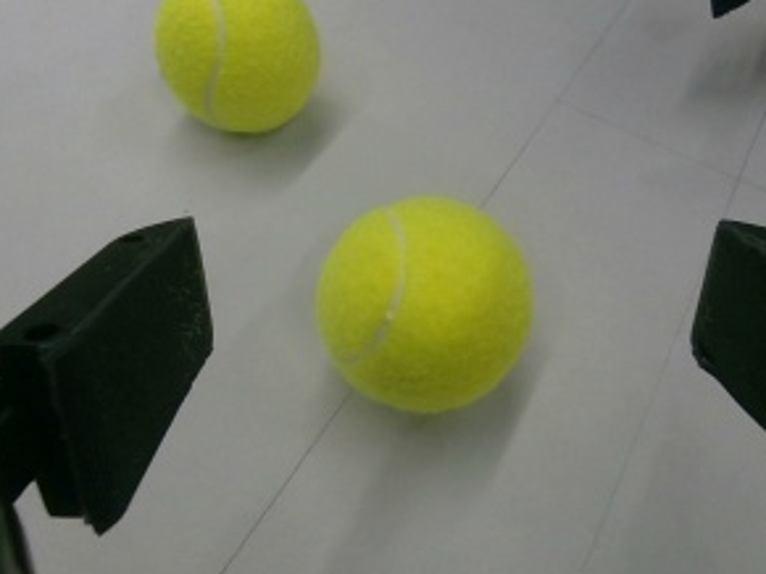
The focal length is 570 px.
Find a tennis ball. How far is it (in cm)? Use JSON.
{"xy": [425, 285], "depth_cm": 15.1}
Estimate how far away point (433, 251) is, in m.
0.154
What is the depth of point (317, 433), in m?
0.190
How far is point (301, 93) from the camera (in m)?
0.239
